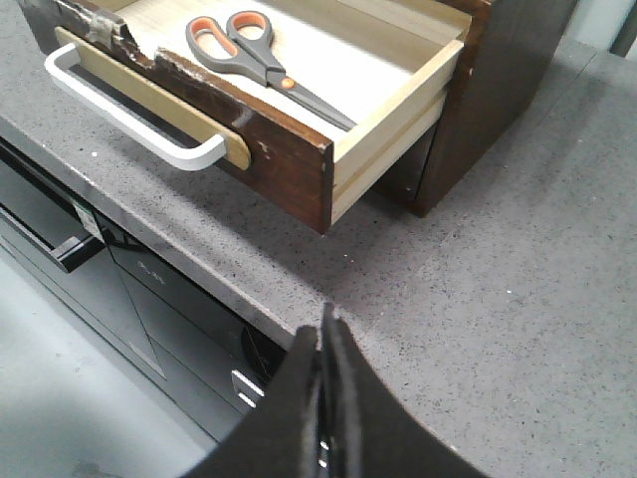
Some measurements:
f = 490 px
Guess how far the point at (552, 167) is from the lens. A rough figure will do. 53cm
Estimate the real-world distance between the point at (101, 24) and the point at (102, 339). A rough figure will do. 120cm
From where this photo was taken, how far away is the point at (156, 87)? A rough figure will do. 33cm
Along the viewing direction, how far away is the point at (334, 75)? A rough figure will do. 41cm
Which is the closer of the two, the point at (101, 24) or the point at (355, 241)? the point at (101, 24)
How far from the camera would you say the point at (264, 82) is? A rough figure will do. 39cm
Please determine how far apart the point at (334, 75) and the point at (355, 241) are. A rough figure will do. 15cm
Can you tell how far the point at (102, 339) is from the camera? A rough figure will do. 135cm
